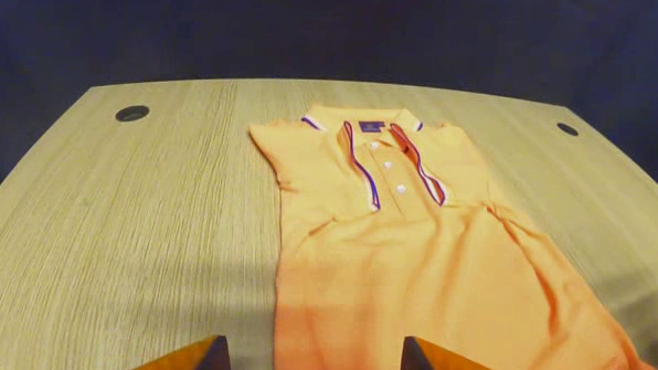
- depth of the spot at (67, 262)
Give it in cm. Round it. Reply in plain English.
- Somewhere near 26 cm.
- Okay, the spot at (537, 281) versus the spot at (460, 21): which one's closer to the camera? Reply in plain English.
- Should be the spot at (537, 281).
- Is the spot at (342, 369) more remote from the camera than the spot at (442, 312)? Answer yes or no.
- No
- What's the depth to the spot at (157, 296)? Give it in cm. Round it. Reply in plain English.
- The spot at (157, 296) sits about 25 cm away.
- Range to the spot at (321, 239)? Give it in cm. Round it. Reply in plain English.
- 32 cm from the camera.
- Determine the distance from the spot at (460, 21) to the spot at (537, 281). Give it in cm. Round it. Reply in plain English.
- Approximately 54 cm.
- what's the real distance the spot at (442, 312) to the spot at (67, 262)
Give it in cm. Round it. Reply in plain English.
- 34 cm or so.
